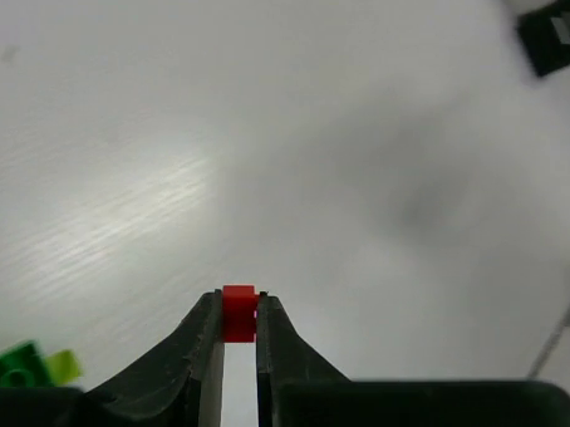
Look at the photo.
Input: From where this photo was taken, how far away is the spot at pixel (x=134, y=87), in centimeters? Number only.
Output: 32.4
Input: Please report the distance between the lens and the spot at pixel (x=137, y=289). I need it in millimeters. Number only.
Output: 296
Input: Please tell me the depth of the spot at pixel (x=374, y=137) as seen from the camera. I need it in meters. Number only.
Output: 0.455
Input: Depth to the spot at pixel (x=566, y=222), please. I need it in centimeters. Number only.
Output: 64.7
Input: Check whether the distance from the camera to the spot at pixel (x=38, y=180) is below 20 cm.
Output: no
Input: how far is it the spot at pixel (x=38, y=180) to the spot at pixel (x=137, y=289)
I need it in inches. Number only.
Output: 3.4
